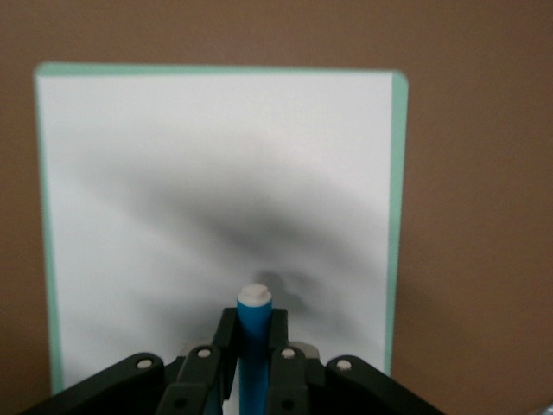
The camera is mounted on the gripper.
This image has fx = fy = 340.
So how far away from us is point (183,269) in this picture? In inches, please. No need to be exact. about 8 inches
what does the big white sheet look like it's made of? Paper, by the look of it
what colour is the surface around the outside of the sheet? It's brown.
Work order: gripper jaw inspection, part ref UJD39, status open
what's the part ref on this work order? UJD39
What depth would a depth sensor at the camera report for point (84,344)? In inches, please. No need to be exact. about 8 inches
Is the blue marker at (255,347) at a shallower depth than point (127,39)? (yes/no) yes
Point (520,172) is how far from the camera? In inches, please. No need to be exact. about 8 inches
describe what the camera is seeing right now A black gripper at the bottom of the frame is holding a blue cylinder with a white end, like a marker. Behind it is a blank white sheet with green showing along its edges, on a plain brown surface. Soft shadows fall across the sheet.
